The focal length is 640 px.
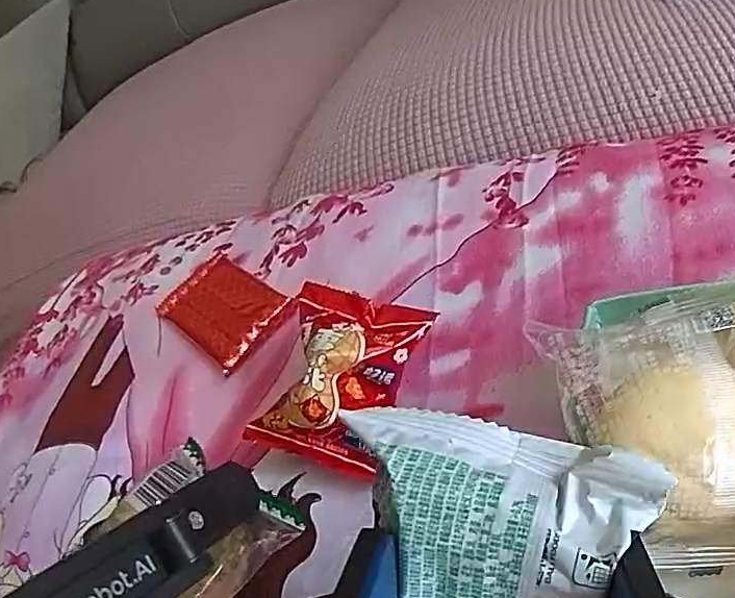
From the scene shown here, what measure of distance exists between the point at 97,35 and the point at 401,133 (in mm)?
976

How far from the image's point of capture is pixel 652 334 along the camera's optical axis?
0.177 metres

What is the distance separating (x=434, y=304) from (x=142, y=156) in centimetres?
56.9

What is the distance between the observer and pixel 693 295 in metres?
0.211

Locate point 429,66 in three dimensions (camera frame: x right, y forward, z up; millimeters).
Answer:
(44, 498, 191)

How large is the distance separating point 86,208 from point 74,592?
0.713 meters

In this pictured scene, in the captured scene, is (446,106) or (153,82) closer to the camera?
(446,106)

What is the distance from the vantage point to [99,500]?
0.337 metres

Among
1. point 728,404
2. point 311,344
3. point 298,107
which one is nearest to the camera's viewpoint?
point 728,404

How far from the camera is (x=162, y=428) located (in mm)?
349

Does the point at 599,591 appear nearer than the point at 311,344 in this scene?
Yes

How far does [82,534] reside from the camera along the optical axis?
12.76 inches

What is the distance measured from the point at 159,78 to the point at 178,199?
1.534 ft

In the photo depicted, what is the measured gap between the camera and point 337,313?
0.290 m

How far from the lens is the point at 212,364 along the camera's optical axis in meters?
0.364

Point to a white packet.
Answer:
[491,561]

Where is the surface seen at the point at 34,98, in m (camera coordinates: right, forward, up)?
(-0.706, 1.164, 0.427)

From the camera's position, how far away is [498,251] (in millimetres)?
314
